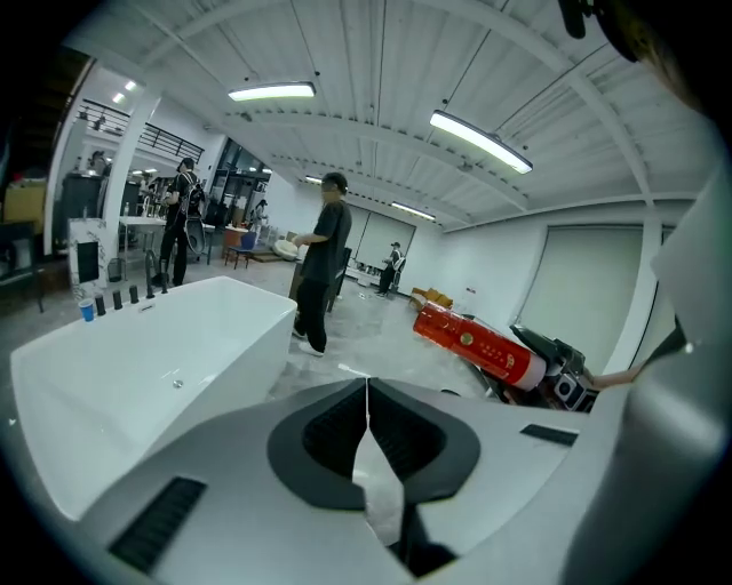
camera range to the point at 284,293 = 9 ft.
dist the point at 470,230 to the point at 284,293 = 15 ft.
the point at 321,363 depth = 5 ft.
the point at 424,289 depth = 17 ft.
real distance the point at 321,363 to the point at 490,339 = 5 ft.
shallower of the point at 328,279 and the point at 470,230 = The point at 328,279.
